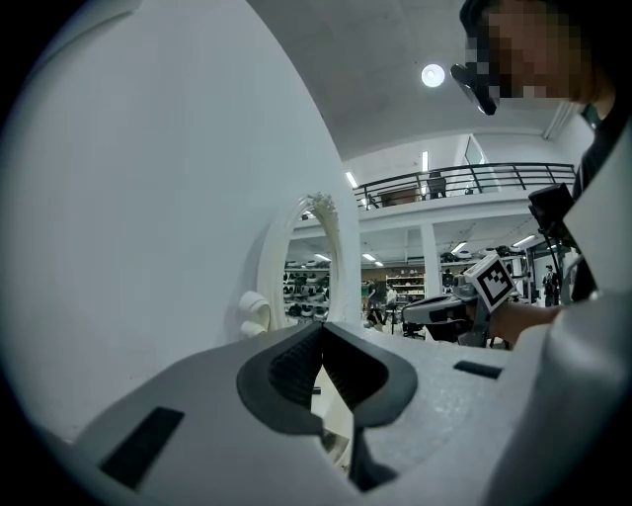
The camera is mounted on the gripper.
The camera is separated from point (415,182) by two hundred ninety-four centimetres.
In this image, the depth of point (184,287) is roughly twenty-three centimetres.
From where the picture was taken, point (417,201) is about two hundred ninety-four centimetres away.
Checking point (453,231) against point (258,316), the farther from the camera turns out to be point (453,231).
